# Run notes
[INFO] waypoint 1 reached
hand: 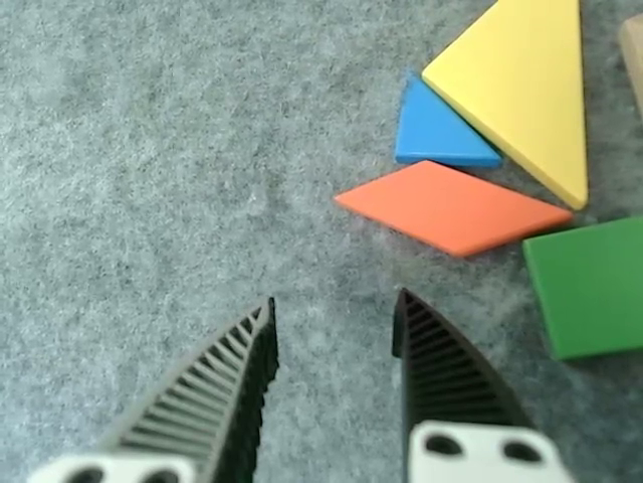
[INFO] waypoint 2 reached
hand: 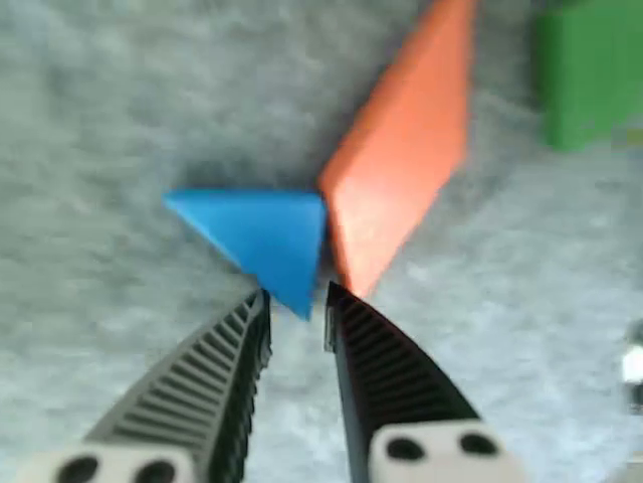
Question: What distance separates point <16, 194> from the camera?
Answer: approximately 9.4 centimeters

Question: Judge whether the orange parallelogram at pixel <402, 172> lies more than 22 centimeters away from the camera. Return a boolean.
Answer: false

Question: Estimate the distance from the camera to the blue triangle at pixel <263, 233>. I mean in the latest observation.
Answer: approximately 10.8 centimeters

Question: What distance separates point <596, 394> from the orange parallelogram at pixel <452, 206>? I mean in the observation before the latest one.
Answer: approximately 6.4 centimeters

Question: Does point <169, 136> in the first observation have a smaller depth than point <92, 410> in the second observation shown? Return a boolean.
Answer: false

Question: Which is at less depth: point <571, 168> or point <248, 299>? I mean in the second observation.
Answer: point <248, 299>

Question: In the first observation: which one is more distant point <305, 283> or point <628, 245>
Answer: point <305, 283>

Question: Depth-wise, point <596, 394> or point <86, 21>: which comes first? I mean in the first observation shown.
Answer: point <596, 394>

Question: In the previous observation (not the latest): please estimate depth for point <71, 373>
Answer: approximately 18.3 centimeters

